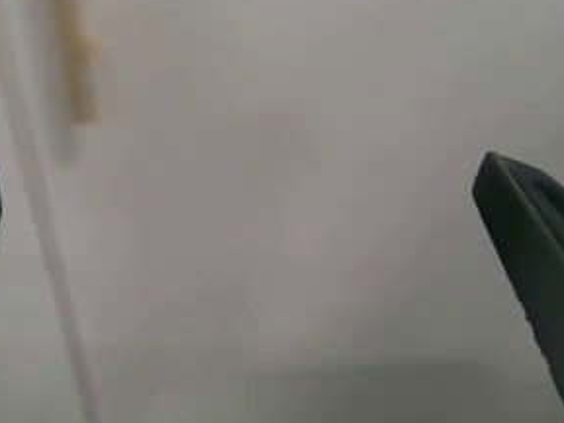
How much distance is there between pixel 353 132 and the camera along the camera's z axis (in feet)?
1.114

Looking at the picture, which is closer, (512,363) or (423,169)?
(423,169)

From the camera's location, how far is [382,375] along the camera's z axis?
51.3cm

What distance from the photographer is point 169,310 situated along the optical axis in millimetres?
426

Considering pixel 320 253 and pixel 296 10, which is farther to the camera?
pixel 320 253

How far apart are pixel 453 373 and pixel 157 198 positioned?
0.291 meters

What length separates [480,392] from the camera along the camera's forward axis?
0.547 metres

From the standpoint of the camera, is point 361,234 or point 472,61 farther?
point 361,234

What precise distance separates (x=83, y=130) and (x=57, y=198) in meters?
0.051

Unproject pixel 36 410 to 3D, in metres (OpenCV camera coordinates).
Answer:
(-0.200, 0.162, 0.503)

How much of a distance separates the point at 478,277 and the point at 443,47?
18.0 centimetres

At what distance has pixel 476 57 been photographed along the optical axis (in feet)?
1.042

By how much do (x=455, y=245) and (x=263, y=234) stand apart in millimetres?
120

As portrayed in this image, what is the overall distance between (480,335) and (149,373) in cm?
24.4

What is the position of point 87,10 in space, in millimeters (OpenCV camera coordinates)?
(-85, -88, 272)

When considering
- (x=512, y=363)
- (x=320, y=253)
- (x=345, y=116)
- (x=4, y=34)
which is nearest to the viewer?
(x=4, y=34)

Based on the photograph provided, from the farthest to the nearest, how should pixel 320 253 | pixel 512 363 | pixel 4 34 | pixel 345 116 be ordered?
pixel 512 363 > pixel 320 253 > pixel 345 116 > pixel 4 34

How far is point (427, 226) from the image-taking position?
39.6 centimetres

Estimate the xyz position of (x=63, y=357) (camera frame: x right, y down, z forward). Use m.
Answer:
(-0.159, 0.106, 0.453)

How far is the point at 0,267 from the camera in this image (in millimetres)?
379

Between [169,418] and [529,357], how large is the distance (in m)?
0.287

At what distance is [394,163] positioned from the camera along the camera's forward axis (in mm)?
359

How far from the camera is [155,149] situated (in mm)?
331
